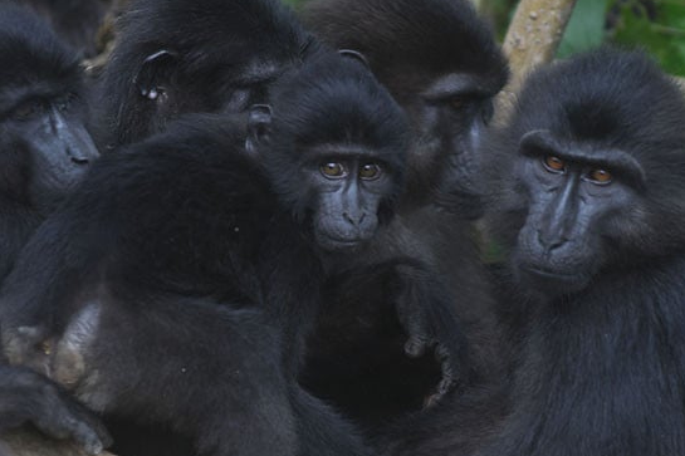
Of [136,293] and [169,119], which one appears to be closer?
[136,293]

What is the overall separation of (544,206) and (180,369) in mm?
1153

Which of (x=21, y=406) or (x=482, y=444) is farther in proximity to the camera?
(x=482, y=444)

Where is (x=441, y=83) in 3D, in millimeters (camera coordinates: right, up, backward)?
(344, 501, -11094)

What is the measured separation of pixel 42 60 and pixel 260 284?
1.42 m

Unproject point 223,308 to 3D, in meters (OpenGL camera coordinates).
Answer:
(-0.32, -0.21, -8.46)

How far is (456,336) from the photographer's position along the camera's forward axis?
968 cm

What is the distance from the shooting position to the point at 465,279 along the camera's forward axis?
10.6 meters

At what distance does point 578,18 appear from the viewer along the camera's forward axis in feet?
47.2

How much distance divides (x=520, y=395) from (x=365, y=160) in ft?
3.67

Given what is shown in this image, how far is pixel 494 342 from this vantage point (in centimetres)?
1000

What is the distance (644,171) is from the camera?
28.2 feet

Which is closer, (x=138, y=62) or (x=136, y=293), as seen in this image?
(x=136, y=293)

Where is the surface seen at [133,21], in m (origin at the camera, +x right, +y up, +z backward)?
(-0.70, 0.69, -10.72)

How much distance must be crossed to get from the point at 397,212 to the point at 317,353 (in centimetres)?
90

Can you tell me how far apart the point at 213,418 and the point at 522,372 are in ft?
3.13

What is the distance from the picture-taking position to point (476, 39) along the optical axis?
1113 centimetres

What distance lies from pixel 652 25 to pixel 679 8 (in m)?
0.28

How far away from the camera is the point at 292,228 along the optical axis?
30.0 feet

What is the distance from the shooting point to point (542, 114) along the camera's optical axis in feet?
29.1

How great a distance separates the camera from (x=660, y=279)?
841 cm
